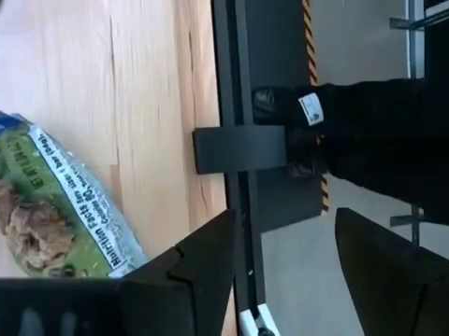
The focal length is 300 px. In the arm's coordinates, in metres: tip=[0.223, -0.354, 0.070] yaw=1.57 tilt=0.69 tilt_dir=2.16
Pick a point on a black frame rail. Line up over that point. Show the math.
Black frame rail: at (245, 217)
Spot straight below the gripper: (206, 206)
Error right in the picture ≈ 0.024 m
Error up in the picture ≈ -0.007 m
Picture right, in the arm's axes = (cos(yaw), sin(yaw)) = (cos(1.57), sin(1.57)) = (0.001, 1.000)
Picture up, in the arm's axes = (-sin(yaw), cos(yaw)) = (-1.000, 0.001)
Move = error right * picture right + error up * picture up = 0.024 * (0.001, 1.000) + (-0.007) * (-1.000, 0.001) = (0.007, 0.024) m
Target = tip + move = (0.223, -0.354) + (0.007, 0.024) = (0.230, -0.330) m
Length of the move = sqrt(0.007^2 + 0.024^2) = 0.025 m
Lined up to begin with (within 0.02 m)? 0.025 >= 0.02, so no
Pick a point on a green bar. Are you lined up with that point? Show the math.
Green bar: at (45, 210)
Spot straight below the gripper: (206, 206)
Error right in the picture ≈ -0.074 m
Error up in the picture ≈ 0.005 m
Picture right, in the arm's axes = (cos(yaw), sin(yaw)) = (cos(1.57), sin(1.57)) = (0.001, 1.000)
Picture up, in the arm's axes = (-sin(yaw), cos(yaw)) = (-1.000, 0.001)
Move = error right * picture right + error up * picture up = -0.074 * (0.001, 1.000) + 0.005 * (-1.000, 0.001) = (-0.005, -0.074) m
Target = tip + move = (0.223, -0.354) + (-0.005, -0.074) = (0.218, -0.428) m
Length of the move = sqrt((-0.005)^2 + (-0.074)^2) = 0.074 m
Lined up (within 0.02 m)? 0.074 >= 0.02, so no
